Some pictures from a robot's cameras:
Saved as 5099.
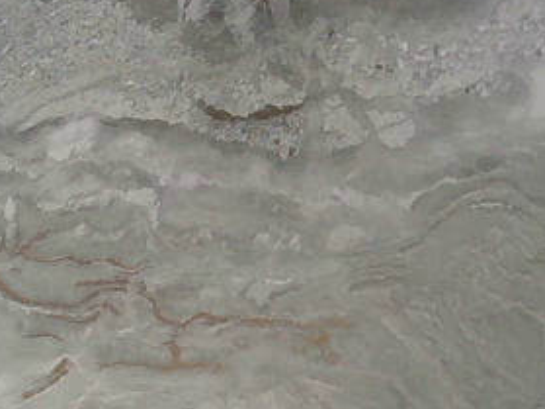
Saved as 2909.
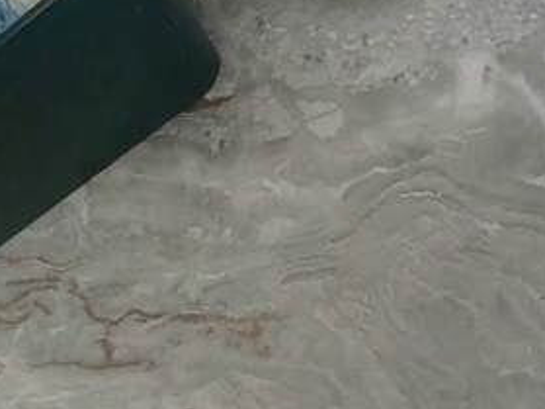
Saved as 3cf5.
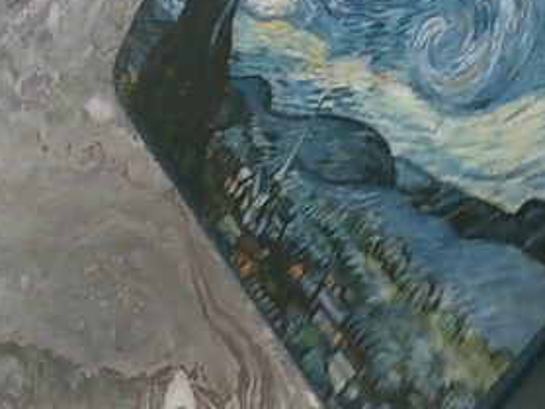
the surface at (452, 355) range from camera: 129 mm
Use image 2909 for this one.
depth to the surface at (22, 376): 254 mm
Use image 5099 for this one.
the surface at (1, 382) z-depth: 276 mm
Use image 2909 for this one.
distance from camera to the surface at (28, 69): 209 mm
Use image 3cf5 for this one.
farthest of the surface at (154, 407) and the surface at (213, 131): the surface at (154, 407)
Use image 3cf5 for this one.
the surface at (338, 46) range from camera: 169 mm
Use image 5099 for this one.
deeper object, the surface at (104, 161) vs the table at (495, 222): the surface at (104, 161)
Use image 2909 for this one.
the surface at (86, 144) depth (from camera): 249 mm
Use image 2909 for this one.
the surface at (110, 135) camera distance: 252 mm
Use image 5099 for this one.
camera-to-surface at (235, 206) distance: 262 mm
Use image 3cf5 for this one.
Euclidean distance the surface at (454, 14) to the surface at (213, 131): 72 mm
